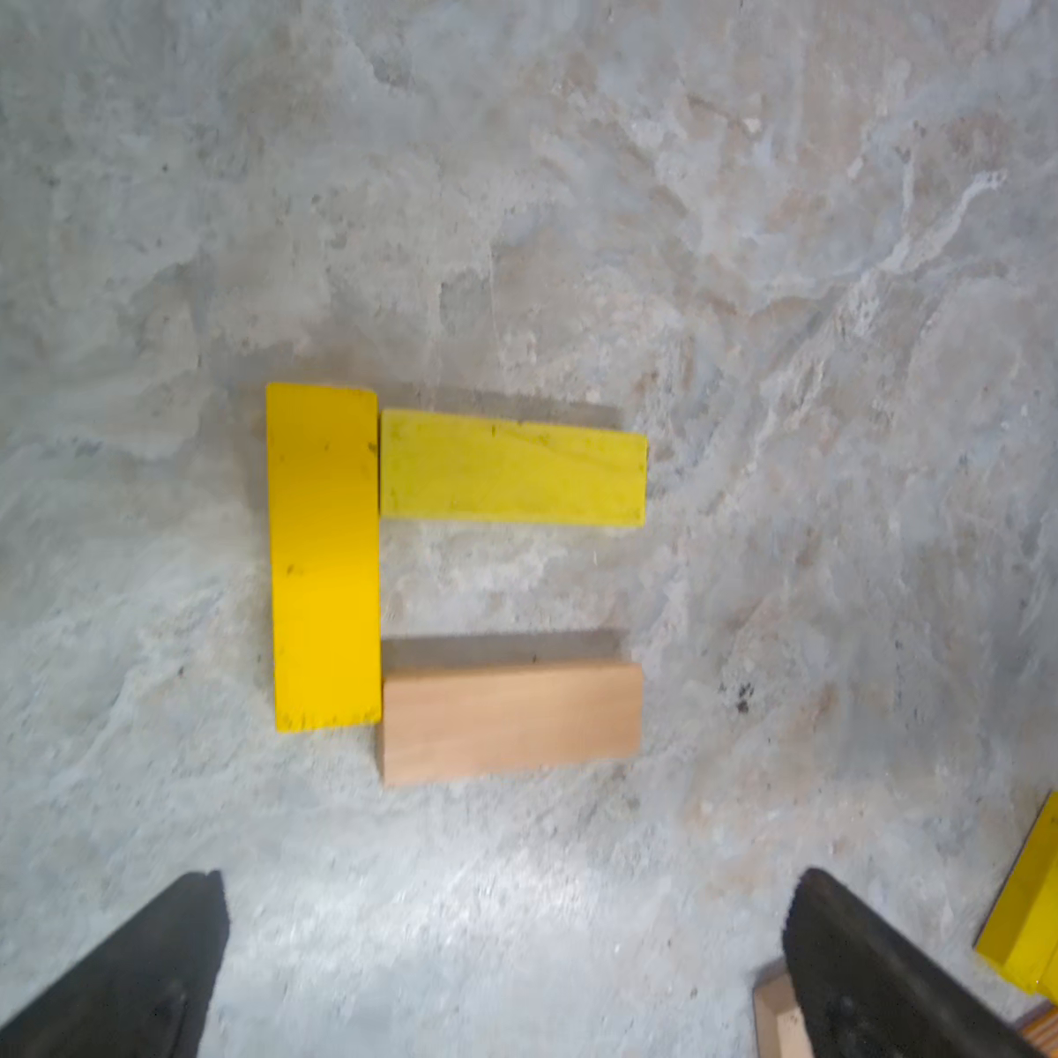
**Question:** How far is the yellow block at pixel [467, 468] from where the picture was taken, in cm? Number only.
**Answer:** 17.5

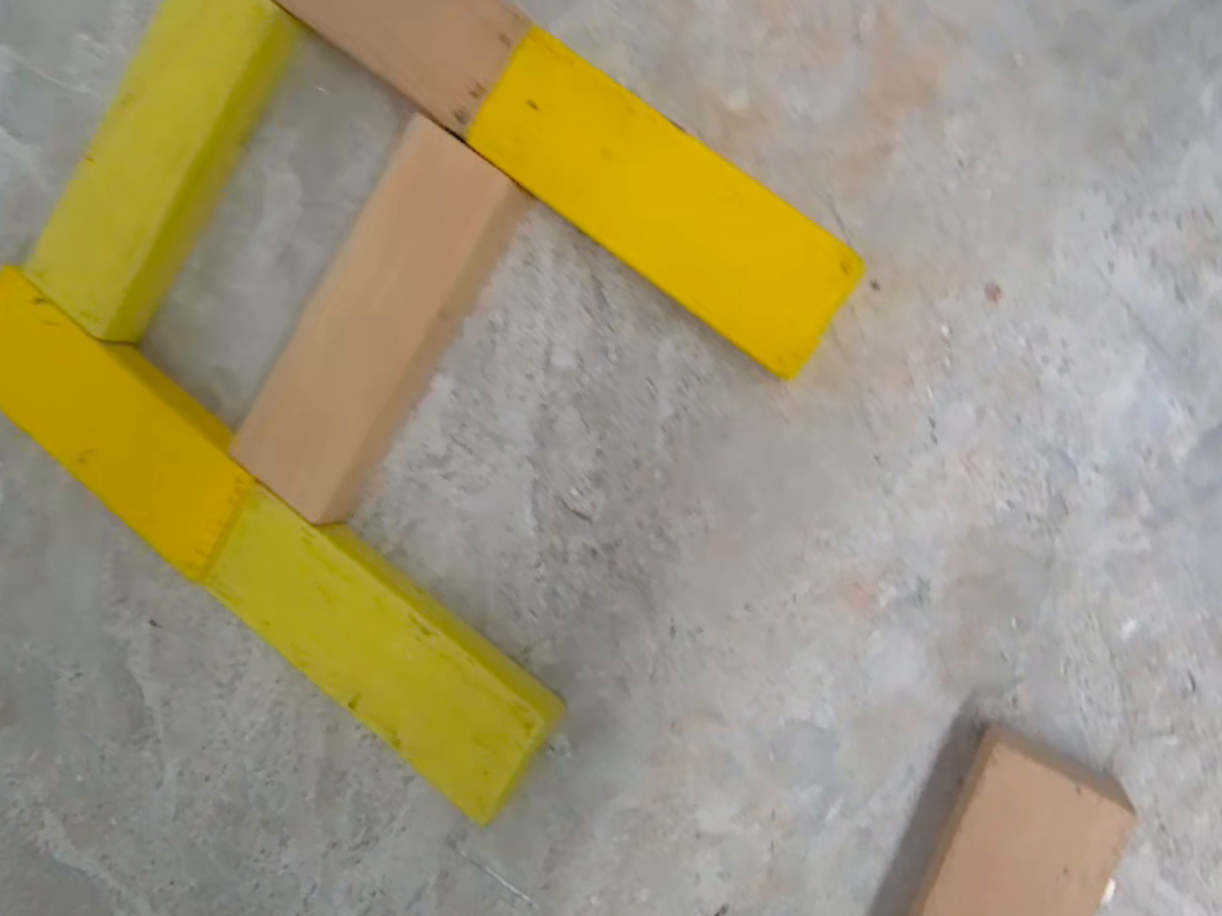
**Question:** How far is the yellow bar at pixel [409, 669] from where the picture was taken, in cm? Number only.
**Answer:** 22.8

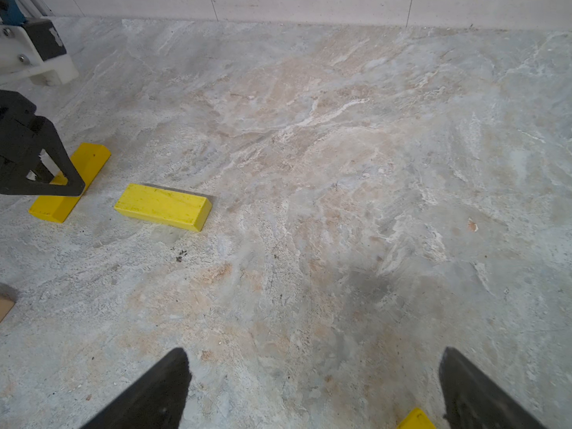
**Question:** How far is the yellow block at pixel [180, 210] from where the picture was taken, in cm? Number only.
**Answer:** 24.7

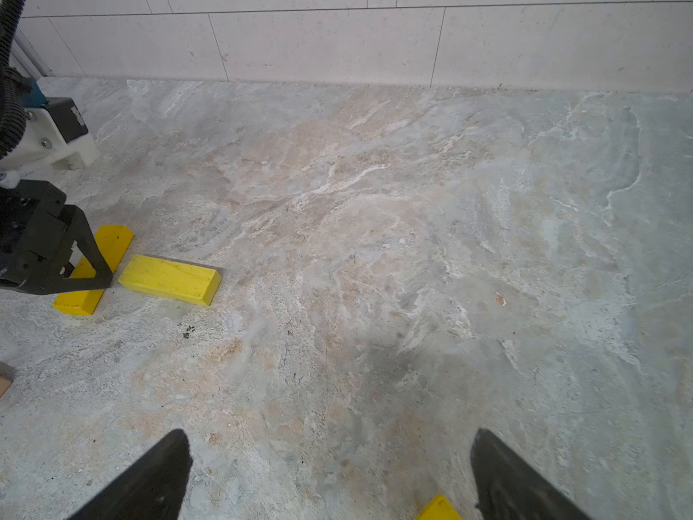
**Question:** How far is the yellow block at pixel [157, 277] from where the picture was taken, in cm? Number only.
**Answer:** 26.7

